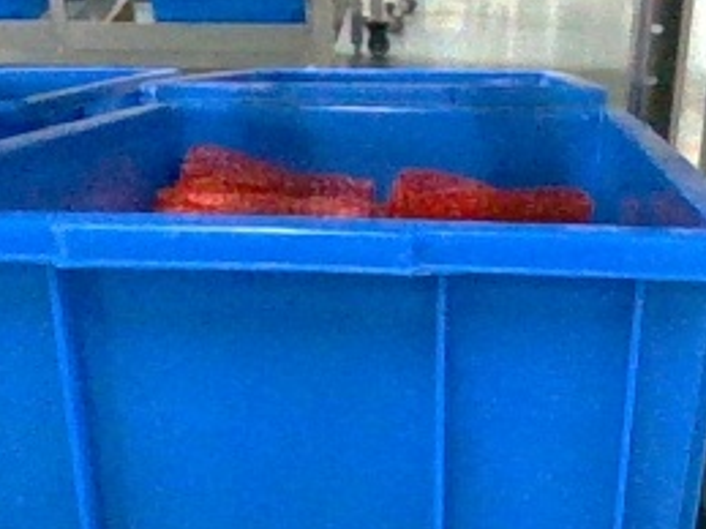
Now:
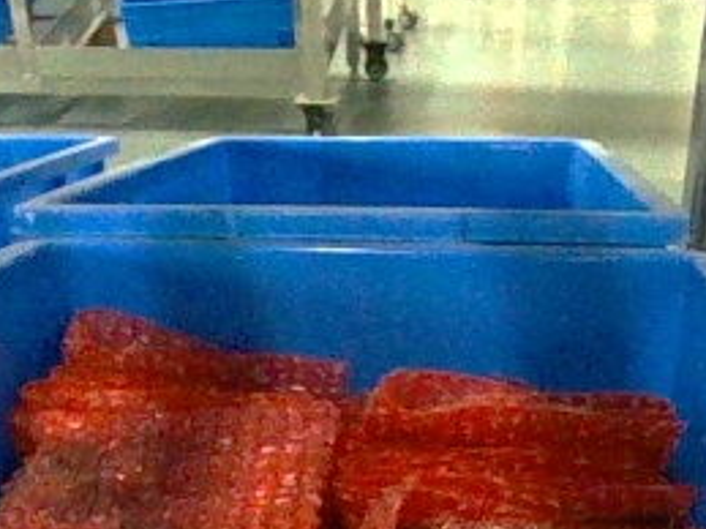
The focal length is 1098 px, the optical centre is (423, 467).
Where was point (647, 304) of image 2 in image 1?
[578, 143]
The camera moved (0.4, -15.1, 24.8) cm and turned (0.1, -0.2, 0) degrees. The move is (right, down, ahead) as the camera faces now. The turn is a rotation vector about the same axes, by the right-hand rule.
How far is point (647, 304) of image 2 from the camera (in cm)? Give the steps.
Match in image 1: (578, 143)
Lens distortion: small
Corrected for the turn = (578, 143) rotated by (-0.1, 0.2, 0) degrees = (582, 145)
Disparity in y = 145 - 304 = -159 px
Pixels from centre = 145 - 467 = -322 px
Depth = (focal length × move down - pixels from centre × move ahead) / disparity = (1098 × (-15.1) - (-322) × 24.8) / (-159) = (-16579.8 - (-7985.6)) / (-159) = -8594.2 / (-159) = 54.1 cm
